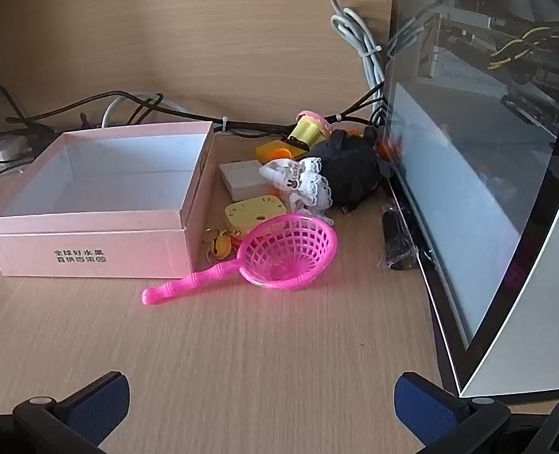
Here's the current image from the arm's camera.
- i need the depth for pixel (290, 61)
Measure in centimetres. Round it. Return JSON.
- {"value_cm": 53}
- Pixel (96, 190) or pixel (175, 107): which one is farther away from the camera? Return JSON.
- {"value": "pixel (175, 107)"}
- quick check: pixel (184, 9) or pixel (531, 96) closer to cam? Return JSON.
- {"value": "pixel (531, 96)"}
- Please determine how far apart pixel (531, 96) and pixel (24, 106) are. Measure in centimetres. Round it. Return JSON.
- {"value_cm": 68}
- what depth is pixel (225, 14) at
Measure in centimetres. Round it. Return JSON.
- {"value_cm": 49}
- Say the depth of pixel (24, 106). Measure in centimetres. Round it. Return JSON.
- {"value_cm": 56}
